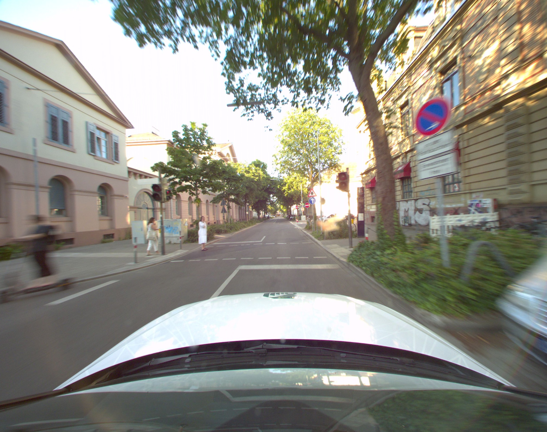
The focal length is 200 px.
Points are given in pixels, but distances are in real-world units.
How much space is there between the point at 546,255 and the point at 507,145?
27.1 feet

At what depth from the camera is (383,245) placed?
4983mm

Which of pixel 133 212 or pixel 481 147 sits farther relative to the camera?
pixel 133 212

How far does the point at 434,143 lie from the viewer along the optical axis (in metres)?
3.35

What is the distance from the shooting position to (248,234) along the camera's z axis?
1860 cm

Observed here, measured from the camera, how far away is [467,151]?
9.15 meters

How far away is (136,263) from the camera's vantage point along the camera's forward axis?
741cm

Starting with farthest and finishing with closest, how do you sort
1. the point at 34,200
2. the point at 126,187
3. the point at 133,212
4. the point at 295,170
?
the point at 295,170, the point at 133,212, the point at 126,187, the point at 34,200

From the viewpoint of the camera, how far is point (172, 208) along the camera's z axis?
2155 cm

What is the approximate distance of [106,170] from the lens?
1368 centimetres

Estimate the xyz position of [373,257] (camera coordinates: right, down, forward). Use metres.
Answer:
(2.36, 1.03, 5.02)

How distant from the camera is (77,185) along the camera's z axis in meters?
11.7

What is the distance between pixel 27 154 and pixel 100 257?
19.8ft

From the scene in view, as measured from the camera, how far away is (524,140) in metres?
6.93

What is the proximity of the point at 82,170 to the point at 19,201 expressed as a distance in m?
3.54

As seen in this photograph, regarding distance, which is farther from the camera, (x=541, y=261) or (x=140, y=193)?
(x=140, y=193)

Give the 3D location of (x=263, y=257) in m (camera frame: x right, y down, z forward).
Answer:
(-0.50, 1.57, 7.52)

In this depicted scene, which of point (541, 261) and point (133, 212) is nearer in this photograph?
point (541, 261)

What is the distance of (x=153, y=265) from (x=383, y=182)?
25.0 ft

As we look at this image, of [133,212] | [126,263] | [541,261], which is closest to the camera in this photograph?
[541,261]

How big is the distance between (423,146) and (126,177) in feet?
60.1

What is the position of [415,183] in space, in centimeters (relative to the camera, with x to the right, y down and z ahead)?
(857, -190, 1269)

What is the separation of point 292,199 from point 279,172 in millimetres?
32823
